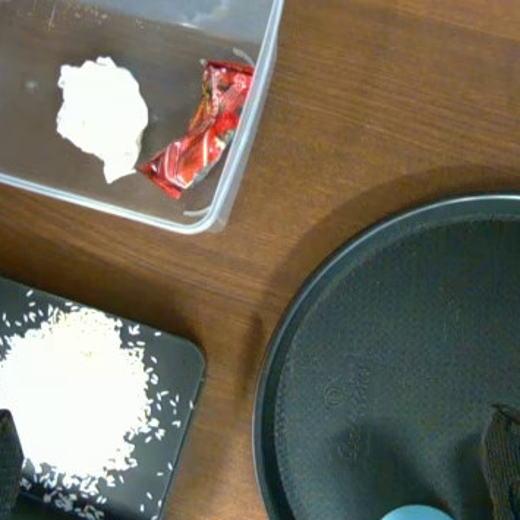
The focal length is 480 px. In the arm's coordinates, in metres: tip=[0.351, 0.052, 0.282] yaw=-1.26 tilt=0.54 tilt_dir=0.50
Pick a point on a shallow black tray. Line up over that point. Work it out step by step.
Shallow black tray: at (495, 299)
Spot straight below the gripper: (296, 335)
Offset right in the picture: about 0.155 m
Offset up in the picture: about 0.029 m
Picture right, in the arm's axes = (cos(yaw), sin(yaw)) = (cos(-1.26), sin(-1.26)) = (0.306, -0.952)
Picture up, in the arm's axes = (-sin(yaw), cos(yaw)) = (0.952, 0.306)
Move = offset right * picture right + offset up * picture up = 0.155 * (0.306, -0.952) + 0.029 * (0.952, 0.306) = (0.075, -0.139) m
Target = tip + move = (0.351, 0.052) + (0.075, -0.139) = (0.426, -0.087) m
Distance to move = sqrt(0.075^2 + (-0.139)^2) = 0.158 m
Lined up before the move (within 0.02 m)? 0.158 >= 0.02, so no
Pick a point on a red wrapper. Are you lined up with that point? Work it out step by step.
Red wrapper: at (180, 166)
Spot straight below the gripper: (296, 335)
Offset right in the picture: about -0.090 m
Offset up in the picture: about 0.133 m
Picture right, in the arm's axes = (cos(yaw), sin(yaw)) = (cos(-1.26), sin(-1.26)) = (0.306, -0.952)
Picture up, in the arm's axes = (-sin(yaw), cos(yaw)) = (0.952, 0.306)
Move = offset right * picture right + offset up * picture up = -0.090 * (0.306, -0.952) + 0.133 * (0.952, 0.306) = (0.099, 0.126) m
Target = tip + move = (0.351, 0.052) + (0.099, 0.126) = (0.450, 0.178) m
Distance to move = sqrt(0.099^2 + 0.126^2) = 0.160 m
Lined up (within 0.02 m)? 0.160 >= 0.02, so no
